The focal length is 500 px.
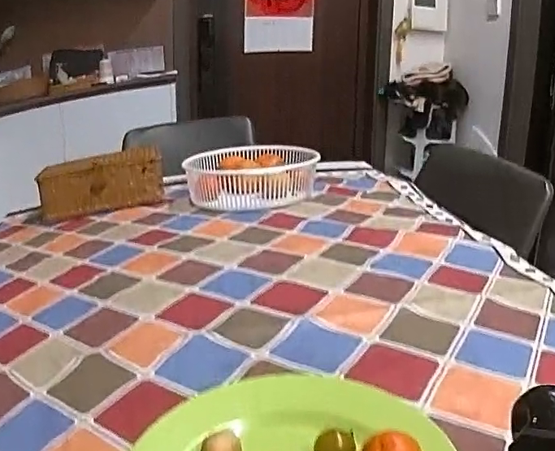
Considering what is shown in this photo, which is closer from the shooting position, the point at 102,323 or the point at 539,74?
the point at 102,323

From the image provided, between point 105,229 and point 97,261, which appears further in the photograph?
point 105,229

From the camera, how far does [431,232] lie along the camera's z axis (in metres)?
0.737

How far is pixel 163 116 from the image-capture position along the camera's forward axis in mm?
1939

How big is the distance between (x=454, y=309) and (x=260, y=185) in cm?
48.9

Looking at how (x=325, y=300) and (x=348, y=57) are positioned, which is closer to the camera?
(x=325, y=300)

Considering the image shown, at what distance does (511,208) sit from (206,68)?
1.921 meters

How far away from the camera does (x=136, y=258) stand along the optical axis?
694 millimetres

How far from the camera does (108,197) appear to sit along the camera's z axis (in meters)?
0.950

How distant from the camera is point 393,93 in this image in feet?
7.357

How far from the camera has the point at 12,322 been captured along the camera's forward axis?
1.783 feet

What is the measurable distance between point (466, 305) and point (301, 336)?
192mm

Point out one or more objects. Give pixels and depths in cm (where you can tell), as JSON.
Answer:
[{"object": "green plate", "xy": [253, 414], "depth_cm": 34.0}, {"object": "white wire basket", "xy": [251, 179]}, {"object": "small green tomato", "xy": [335, 448], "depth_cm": 28.6}, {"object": "wicker box", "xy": [101, 183], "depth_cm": 94.0}]

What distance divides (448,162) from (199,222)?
47.0cm

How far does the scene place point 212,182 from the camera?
889mm

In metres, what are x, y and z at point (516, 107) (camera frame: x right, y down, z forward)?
(0.905, -0.517, 1.802)

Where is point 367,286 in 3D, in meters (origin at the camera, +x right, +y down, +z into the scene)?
(0.103, 0.069, 0.564)

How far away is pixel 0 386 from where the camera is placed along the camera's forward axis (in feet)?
1.366
